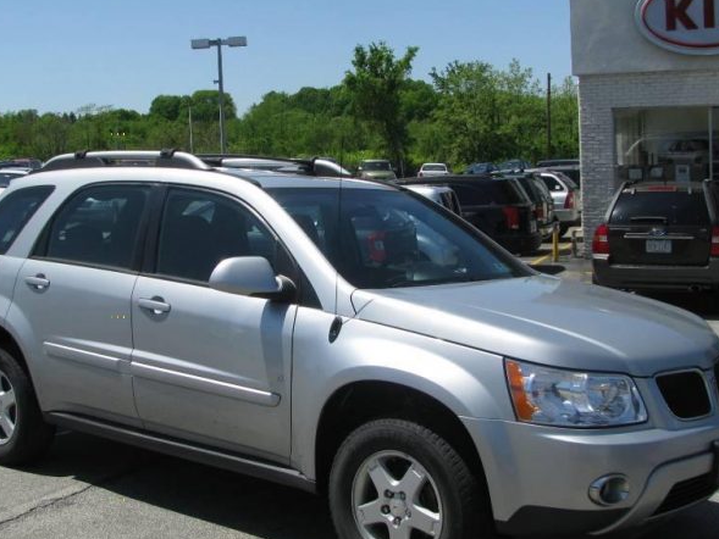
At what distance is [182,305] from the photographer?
4906 millimetres

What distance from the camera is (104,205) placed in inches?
222

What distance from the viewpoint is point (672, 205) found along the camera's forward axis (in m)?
12.4

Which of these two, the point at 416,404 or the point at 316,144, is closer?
the point at 416,404

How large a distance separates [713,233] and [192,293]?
8.74 metres

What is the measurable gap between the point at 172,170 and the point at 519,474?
8.45 feet

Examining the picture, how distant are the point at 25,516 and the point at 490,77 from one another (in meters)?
56.8

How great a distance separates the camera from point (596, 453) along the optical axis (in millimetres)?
3784

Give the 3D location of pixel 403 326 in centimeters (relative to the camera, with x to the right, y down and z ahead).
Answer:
(19, 24, 422)

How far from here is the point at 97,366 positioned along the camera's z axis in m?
5.28

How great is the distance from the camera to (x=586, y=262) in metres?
18.1

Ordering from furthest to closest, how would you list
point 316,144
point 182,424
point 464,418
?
point 316,144 > point 182,424 > point 464,418

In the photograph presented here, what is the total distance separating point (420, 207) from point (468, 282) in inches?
32.4

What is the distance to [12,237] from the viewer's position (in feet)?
19.9

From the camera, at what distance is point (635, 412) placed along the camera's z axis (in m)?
3.92

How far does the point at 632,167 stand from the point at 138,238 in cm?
1482

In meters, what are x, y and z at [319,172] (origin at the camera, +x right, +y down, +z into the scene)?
(-0.25, -0.59, 6.08)

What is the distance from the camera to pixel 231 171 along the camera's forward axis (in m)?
5.29

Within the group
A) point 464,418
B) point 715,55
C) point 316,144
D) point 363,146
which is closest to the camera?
point 464,418

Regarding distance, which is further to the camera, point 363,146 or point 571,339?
point 363,146

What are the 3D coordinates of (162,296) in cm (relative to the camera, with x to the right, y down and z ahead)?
(-99, 14, 500)

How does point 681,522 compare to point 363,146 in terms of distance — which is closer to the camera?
point 681,522

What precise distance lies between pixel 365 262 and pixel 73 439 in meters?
3.00
